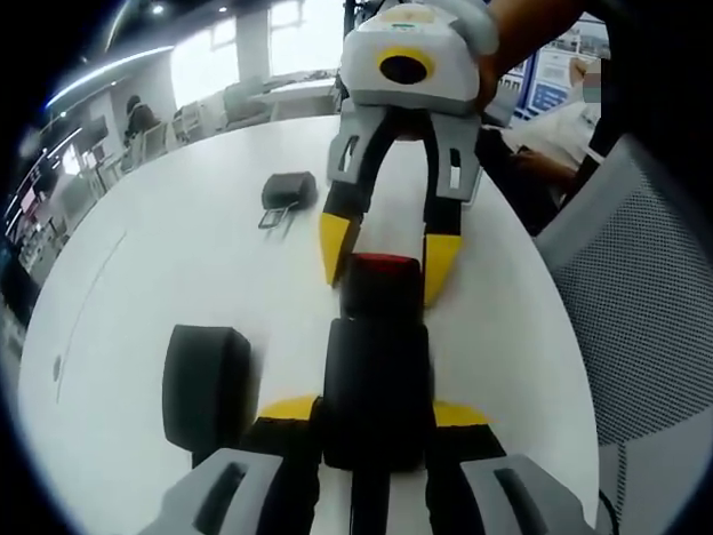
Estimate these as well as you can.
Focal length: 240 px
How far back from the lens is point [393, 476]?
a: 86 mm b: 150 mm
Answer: a
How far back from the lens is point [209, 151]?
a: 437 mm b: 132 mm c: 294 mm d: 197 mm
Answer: a
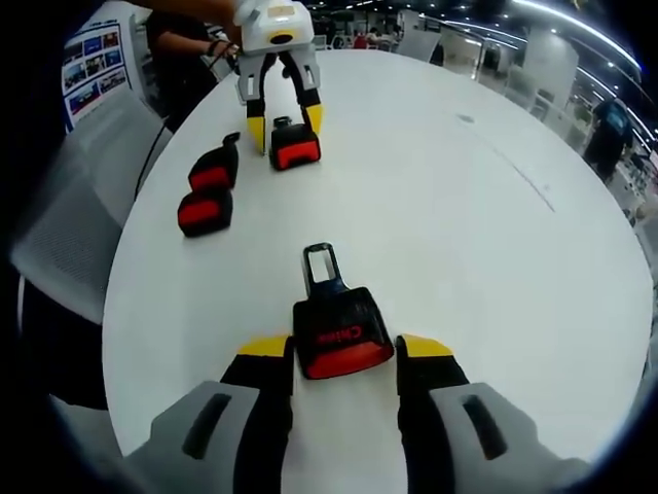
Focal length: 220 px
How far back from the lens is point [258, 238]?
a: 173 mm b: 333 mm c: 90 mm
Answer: a
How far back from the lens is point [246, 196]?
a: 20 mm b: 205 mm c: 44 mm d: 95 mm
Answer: b
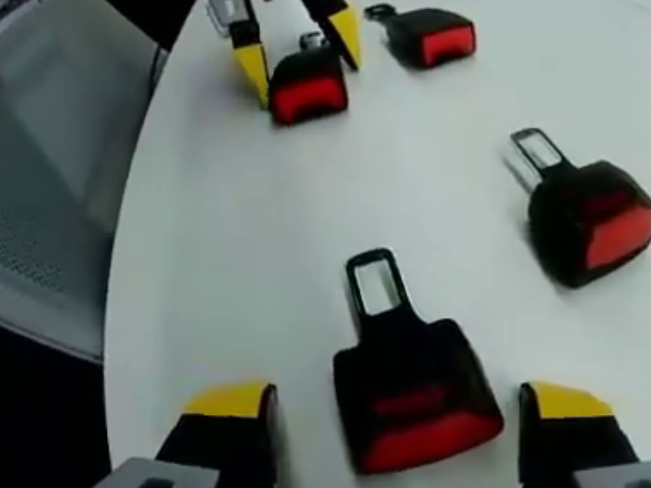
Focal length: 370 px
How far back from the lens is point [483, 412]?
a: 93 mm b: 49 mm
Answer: a
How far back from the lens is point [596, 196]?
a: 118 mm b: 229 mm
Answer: a
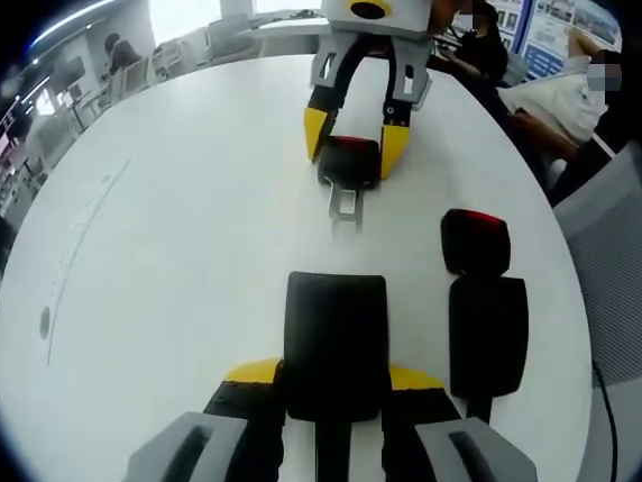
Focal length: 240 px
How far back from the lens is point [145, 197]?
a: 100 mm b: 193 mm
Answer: b
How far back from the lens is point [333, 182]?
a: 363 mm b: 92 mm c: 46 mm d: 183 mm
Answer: d
